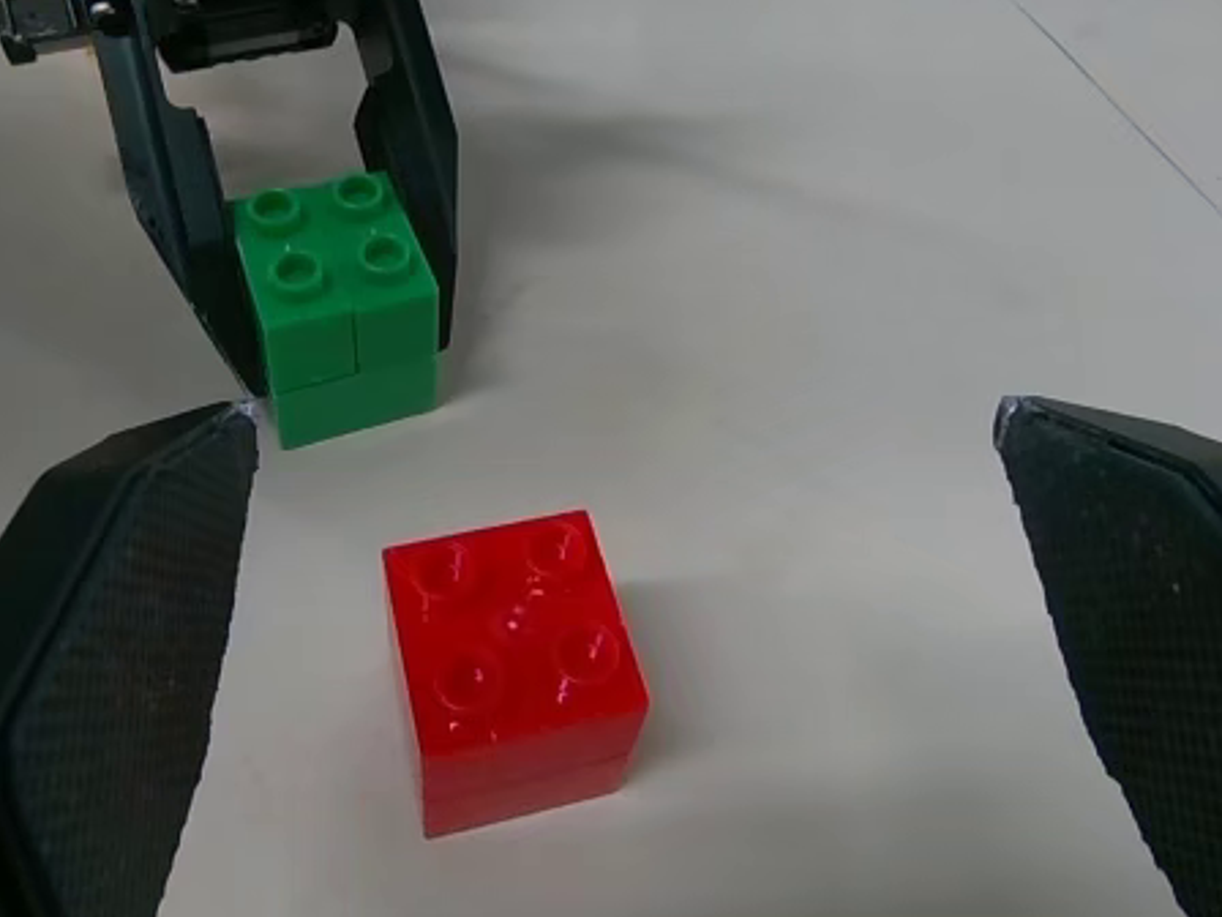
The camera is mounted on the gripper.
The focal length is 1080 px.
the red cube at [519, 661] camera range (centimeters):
14
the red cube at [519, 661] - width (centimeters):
3
